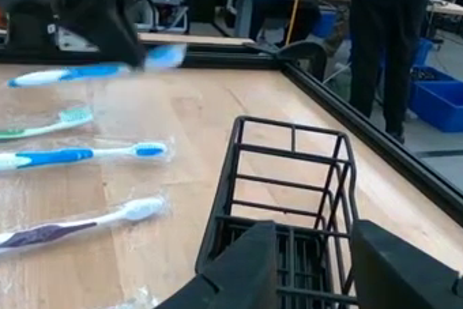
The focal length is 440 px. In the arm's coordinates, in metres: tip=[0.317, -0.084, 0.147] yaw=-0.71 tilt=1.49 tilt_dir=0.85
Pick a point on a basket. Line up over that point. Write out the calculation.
Basket: at (289, 228)
Spot straight below the gripper: below the image
Error right in the image: about 0.021 m
Error up in the image: about 0.190 m
Image right, in the arm's axes = (cos(yaw), sin(yaw)) = (cos(-0.71), sin(-0.71)) = (0.758, -0.652)
Image up, in the arm's axes = (-sin(yaw), cos(yaw)) = (0.652, 0.758)
Move = error right * image right + error up * image up = 0.021 * (0.758, -0.652) + 0.190 * (0.652, 0.758) = (0.140, 0.130) m
New position = tip + move = (0.317, -0.084) + (0.140, 0.130) = (0.457, 0.046) m
Distance to move = sqrt(0.140^2 + 0.130^2) = 0.191 m
Lined up before moving (within 0.02 m)? 0.191 >= 0.02, so no
